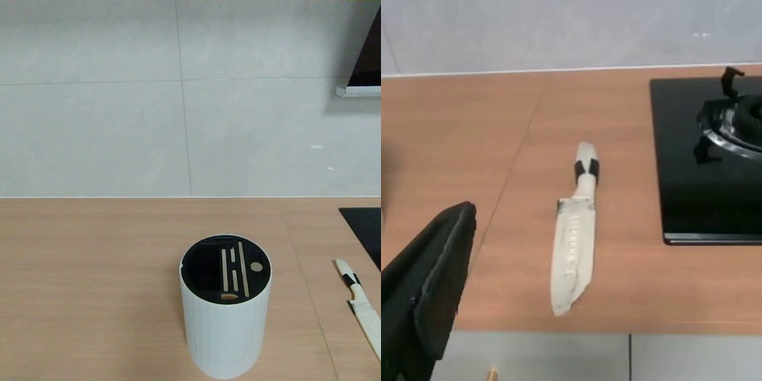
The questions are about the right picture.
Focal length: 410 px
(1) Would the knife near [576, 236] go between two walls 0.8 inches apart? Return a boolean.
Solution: false
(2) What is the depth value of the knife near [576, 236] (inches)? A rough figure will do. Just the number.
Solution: 16
